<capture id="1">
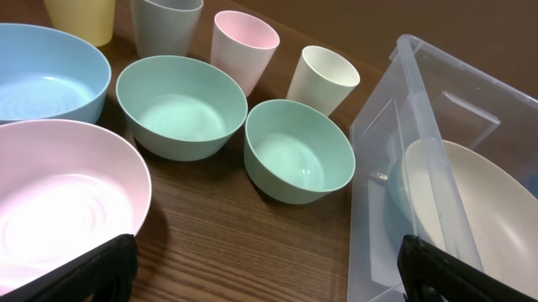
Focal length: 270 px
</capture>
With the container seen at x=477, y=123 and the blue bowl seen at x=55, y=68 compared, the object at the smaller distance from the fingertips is the blue bowl.
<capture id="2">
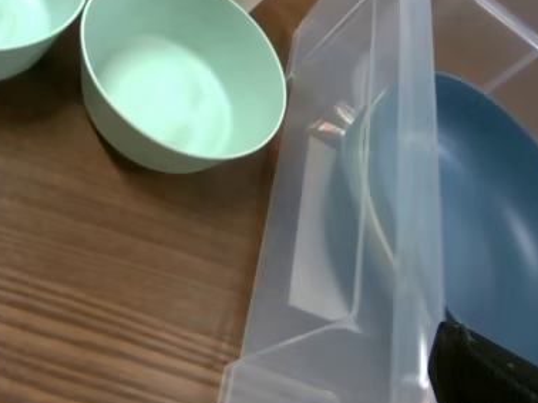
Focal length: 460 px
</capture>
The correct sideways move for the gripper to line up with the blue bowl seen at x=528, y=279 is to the right.
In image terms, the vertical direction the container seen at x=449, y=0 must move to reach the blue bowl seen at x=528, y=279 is down.
